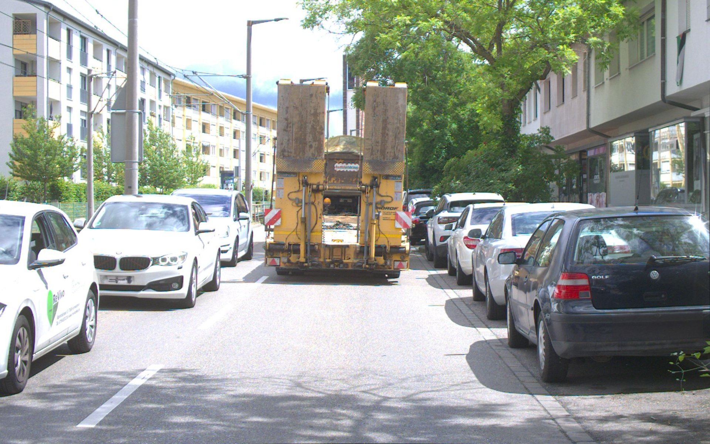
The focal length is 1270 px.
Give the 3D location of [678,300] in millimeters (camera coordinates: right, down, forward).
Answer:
(2572, 648, 10000)

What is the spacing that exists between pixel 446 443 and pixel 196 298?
8918 mm

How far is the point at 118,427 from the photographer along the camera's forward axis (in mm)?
8535

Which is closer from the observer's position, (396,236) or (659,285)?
(659,285)

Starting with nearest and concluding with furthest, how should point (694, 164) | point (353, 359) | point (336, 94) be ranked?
point (353, 359)
point (336, 94)
point (694, 164)

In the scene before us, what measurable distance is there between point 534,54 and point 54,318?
25.7m

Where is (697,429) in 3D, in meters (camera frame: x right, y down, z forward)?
(2.36, 1.44, 8.67)

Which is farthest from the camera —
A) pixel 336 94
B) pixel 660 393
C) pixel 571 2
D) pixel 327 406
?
pixel 571 2

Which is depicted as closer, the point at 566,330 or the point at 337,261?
the point at 566,330

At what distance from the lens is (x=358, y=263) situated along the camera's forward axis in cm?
2172

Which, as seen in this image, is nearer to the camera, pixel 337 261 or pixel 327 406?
pixel 327 406

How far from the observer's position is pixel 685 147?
31633 millimetres

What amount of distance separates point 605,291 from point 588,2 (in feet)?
73.0

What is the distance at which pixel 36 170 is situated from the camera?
7352cm

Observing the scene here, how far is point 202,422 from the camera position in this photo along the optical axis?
28.6 feet

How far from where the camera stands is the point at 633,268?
10.0 meters

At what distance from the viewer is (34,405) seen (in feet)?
30.4

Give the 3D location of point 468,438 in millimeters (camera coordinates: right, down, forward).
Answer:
(764, 1447, 8352)

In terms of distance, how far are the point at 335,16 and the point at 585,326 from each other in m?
21.6

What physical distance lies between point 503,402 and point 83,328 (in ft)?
12.8

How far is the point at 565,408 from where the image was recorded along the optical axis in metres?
9.57

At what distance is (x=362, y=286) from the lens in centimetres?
2193

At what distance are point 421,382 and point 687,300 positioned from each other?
2.33 m
